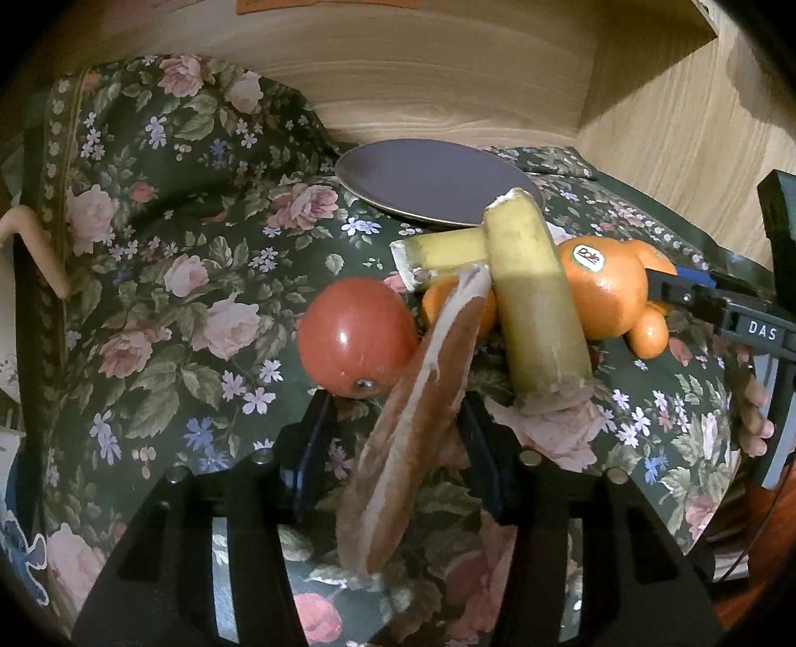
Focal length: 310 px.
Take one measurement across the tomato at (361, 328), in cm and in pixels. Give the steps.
Real size ≈ 4.5 cm
Edges: (323, 388), (388, 287)
Apparent size = √((388 - 323)² + (388 - 287)²) = 120 px
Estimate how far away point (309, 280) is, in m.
0.177
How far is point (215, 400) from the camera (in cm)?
11.2
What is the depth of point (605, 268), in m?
0.123
